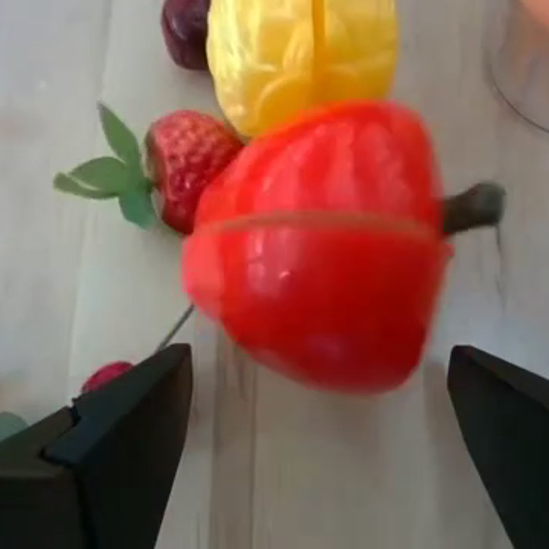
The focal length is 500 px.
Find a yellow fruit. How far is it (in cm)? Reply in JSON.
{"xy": [301, 52], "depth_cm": 11.0}
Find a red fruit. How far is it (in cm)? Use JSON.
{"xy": [189, 35], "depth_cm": 14.3}
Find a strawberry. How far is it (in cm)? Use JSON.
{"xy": [192, 145], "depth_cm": 12.7}
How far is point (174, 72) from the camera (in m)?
0.160
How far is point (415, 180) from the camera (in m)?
0.087
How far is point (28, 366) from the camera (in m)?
0.143
